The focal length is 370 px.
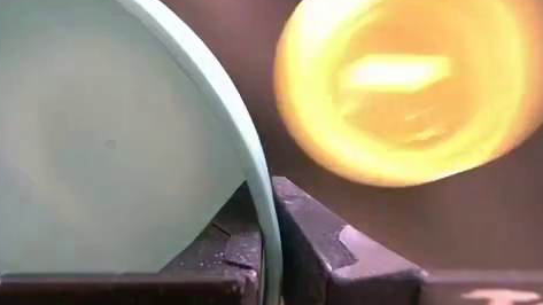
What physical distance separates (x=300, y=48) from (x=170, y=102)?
120 millimetres

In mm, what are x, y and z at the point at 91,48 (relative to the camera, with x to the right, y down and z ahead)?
(-53, -31, 105)

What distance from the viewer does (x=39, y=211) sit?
0.13 meters

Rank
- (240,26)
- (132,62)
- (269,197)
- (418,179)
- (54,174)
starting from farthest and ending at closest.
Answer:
(240,26), (418,179), (54,174), (132,62), (269,197)

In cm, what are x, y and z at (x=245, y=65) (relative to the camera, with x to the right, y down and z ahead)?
(-1.8, -5.8, 24.6)

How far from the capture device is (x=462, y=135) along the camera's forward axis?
203 mm

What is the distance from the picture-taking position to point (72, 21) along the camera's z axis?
0.10 m

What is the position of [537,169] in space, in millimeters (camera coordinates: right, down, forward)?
(145, 9, 217)

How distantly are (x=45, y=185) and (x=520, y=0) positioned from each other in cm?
22.4

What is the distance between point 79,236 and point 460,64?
214mm

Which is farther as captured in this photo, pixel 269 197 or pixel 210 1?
pixel 210 1

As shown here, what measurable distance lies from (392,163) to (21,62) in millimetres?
176

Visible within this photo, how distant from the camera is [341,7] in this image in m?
0.21

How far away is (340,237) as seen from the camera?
0.234 ft

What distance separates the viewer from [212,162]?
0.369 ft

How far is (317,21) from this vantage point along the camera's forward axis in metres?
0.21

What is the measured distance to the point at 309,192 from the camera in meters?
0.24

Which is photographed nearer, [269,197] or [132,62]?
[269,197]

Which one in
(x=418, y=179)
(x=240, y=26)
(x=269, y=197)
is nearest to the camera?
(x=269, y=197)

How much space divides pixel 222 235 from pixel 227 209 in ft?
0.04

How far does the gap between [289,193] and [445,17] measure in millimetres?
175

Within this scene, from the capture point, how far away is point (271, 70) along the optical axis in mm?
243

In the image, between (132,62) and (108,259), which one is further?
(108,259)
